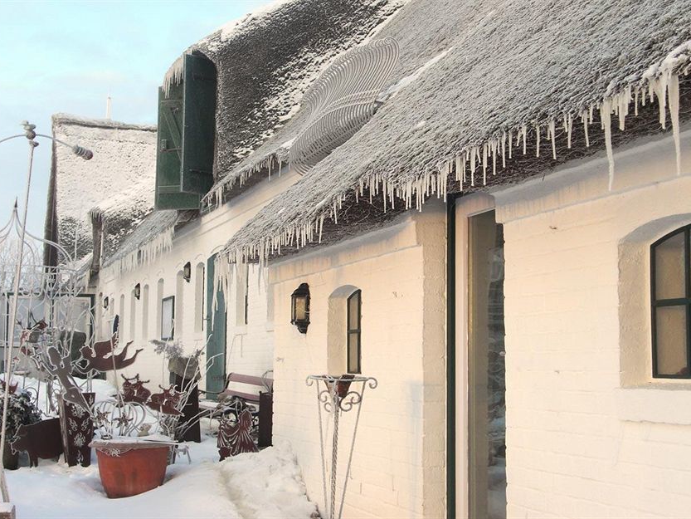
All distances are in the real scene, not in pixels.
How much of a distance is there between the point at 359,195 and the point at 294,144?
4327 millimetres

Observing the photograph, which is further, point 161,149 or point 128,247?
point 128,247

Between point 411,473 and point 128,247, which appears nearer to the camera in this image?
point 411,473

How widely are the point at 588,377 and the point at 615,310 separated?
39 centimetres

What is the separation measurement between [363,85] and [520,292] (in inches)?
165

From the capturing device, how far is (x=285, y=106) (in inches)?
515

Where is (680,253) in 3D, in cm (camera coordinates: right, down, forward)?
(159, -3, 415)

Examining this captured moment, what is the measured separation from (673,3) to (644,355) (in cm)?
165

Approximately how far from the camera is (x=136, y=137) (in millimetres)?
27294

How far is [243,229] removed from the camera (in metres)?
8.19

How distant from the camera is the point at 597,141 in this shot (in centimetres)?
423

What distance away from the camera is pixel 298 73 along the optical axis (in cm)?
1341

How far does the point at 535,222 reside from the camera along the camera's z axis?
16.3ft

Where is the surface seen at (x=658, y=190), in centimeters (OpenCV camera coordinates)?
(147, -32, 409)

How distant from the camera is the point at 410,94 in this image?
704 centimetres

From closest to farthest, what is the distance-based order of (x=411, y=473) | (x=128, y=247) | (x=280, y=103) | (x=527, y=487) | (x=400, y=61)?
(x=527, y=487) < (x=411, y=473) < (x=400, y=61) < (x=280, y=103) < (x=128, y=247)

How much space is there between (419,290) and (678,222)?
2.29 m

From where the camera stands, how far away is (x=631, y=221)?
13.9ft

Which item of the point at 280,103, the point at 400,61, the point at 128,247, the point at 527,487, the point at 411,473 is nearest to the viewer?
the point at 527,487

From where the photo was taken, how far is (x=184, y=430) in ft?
33.5

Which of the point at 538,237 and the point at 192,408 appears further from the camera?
the point at 192,408

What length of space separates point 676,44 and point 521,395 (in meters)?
2.31

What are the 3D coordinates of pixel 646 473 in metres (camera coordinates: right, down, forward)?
(1.40, 0.99, 4.05)
